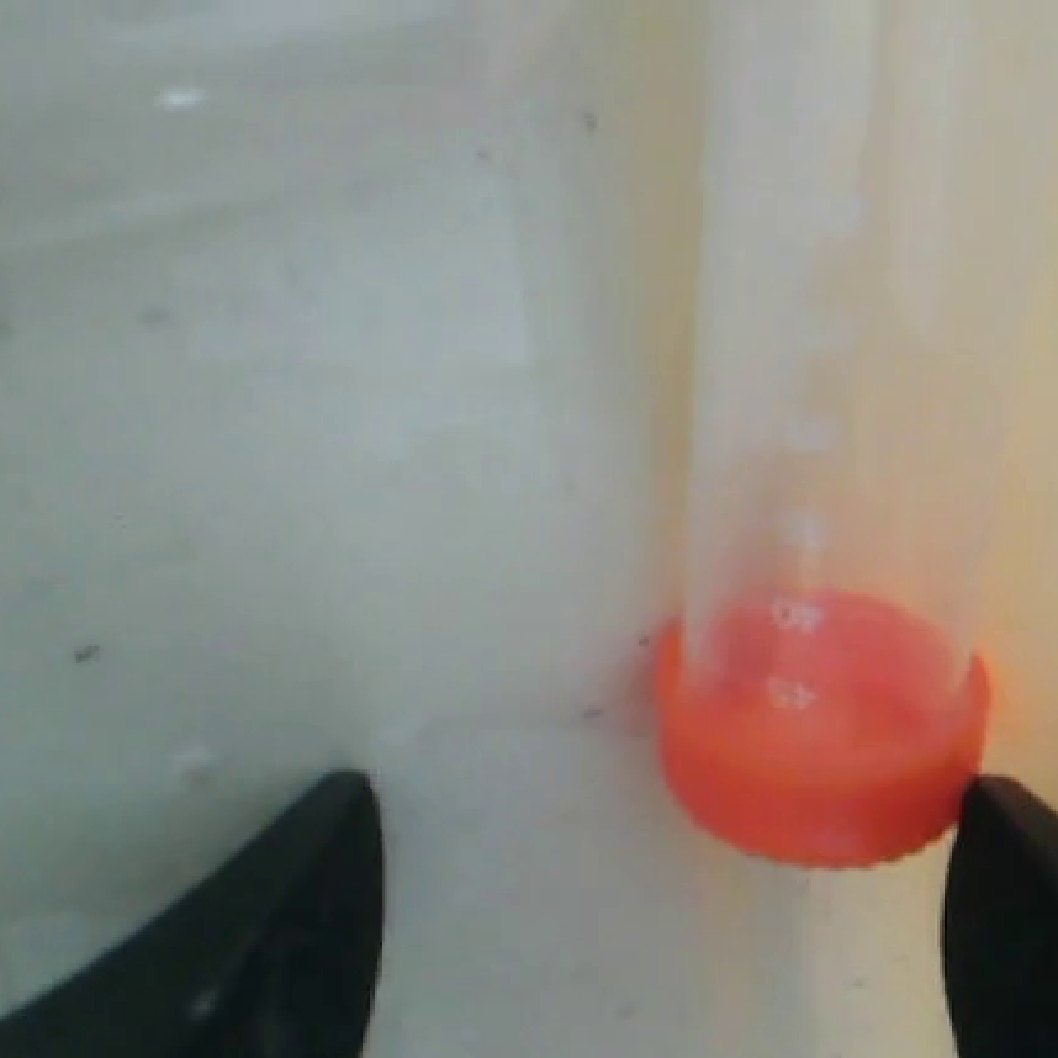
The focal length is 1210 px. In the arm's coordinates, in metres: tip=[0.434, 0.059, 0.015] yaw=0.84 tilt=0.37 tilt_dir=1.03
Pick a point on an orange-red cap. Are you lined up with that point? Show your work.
Orange-red cap: pixel (839, 778)
Spot straight below the gripper: (627, 812)
Error right in the picture: about 0.015 m
Error up in the picture: about 0.011 m
Picture right, in the arm's axes = (cos(yaw), sin(yaw)) = (cos(0.84), sin(0.84)) = (0.667, 0.745)
Picture up, in the arm's axes = (-sin(yaw), cos(yaw)) = (-0.745, 0.667)
Move = error right * picture right + error up * picture up = 0.015 * (0.667, 0.745) + 0.011 * (-0.745, 0.667) = (0.002, 0.019) m
Goal = tip + move = (0.434, 0.059) + (0.002, 0.019) = (0.436, 0.078) m
Distance to move = sqrt(0.002^2 + 0.019^2) = 0.019 m
Lined up (within 0.02 m)? 0.019 < 0.02, so yes
